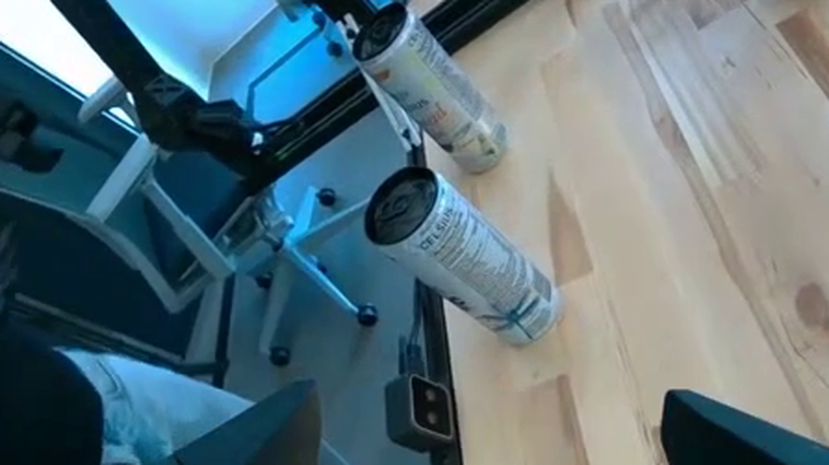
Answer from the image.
the can @ <427, 226> z distance from camera: 0.345m.
the can @ <427, 226> left or right of hand: Left.
